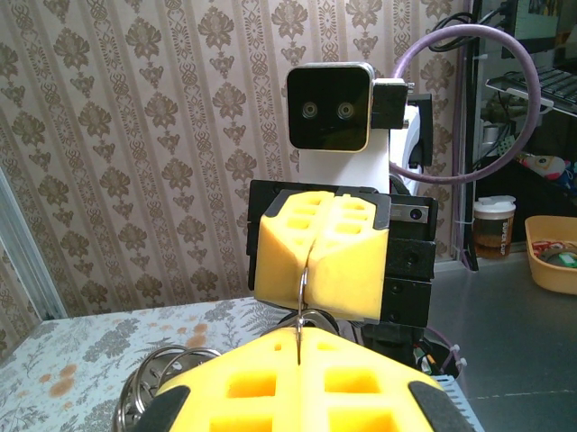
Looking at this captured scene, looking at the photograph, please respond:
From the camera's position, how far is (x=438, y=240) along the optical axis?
33.03 inches

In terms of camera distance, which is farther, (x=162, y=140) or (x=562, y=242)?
(x=562, y=242)

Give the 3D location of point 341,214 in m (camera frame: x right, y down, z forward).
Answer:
(0.020, -0.001, 0.144)

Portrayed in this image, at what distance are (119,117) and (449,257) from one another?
2.635ft

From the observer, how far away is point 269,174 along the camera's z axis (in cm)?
77.0

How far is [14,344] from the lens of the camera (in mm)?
774

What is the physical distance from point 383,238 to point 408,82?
67.6 cm

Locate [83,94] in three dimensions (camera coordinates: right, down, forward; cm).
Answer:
(-42.0, -24.6, 70.2)

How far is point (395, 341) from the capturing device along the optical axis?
503 millimetres

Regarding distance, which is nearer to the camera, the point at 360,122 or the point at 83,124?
the point at 360,122

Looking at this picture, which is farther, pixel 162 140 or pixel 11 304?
pixel 11 304

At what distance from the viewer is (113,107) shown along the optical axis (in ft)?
2.34

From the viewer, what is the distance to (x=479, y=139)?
72.6 centimetres

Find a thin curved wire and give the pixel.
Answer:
(301, 304)

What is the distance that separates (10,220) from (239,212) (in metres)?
0.51

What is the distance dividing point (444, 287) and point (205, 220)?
0.55m

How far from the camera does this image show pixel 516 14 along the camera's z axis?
0.55 metres

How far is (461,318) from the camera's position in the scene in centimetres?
65.8
